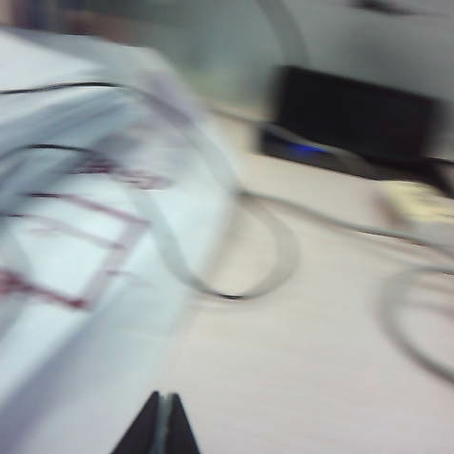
### From the wrist camera, does the bagged papers located at (20, 189) show up left or right of the gripper?
Left.

### What advance is still needed to bring the fingertips level with the bagged papers located at (20, 189)? No need to be exact.
21 cm.

